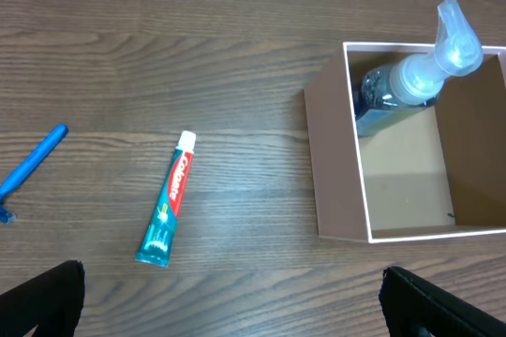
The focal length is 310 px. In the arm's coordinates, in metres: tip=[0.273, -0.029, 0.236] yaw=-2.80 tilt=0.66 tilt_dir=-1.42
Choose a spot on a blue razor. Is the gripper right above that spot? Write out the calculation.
Blue razor: pixel (22, 176)
Going straight down, the gripper lands at: (199, 242)
Gap right in the picture ≈ -0.182 m
Gap up in the picture ≈ 0.064 m
Picture right, in the arm's axes = (cos(yaw), sin(yaw)) = (cos(-2.80), sin(-2.80)) = (-0.942, -0.335)
Picture up, in the arm's axes = (-sin(yaw), cos(yaw)) = (0.335, -0.942)
Move = gap right × picture right + gap up × picture up = -0.182 × (-0.942, -0.335) + 0.064 × (0.335, -0.942) = (0.193, 0.001) m
Target = tip + move = (0.273, -0.029) + (0.193, 0.001) = (0.466, -0.028) m
Length of the move = √(0.193² + 0.001²) = 0.193 m
Lined up (within 0.02 m)? 0.193 ≥ 0.02, so no
